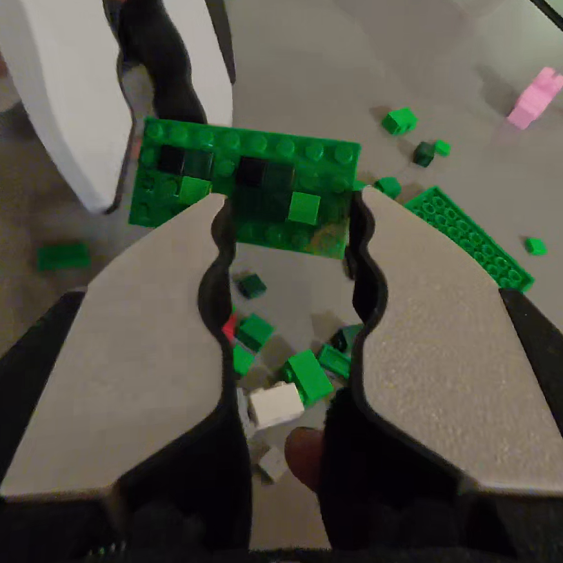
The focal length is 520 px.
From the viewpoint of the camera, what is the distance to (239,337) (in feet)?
0.608

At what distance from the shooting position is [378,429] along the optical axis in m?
0.072

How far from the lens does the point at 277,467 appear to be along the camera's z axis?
166 mm

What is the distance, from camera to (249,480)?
0.164 metres

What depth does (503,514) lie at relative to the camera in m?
0.062

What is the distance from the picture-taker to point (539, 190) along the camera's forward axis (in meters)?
0.282

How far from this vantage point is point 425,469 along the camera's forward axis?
0.222 feet

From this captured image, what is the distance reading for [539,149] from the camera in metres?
0.303

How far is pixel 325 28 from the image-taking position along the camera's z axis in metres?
0.309
